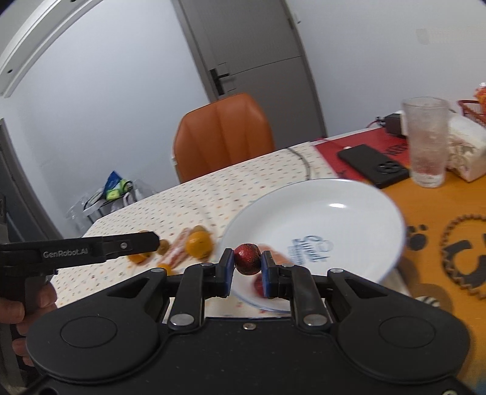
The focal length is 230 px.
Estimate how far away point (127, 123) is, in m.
1.772
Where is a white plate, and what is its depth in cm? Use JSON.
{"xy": [326, 224], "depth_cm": 27.6}
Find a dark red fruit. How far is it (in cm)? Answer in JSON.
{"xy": [247, 254], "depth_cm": 12.8}
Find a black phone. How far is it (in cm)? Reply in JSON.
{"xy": [380, 169], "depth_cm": 33.3}
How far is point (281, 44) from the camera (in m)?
1.530
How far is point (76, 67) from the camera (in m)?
1.416
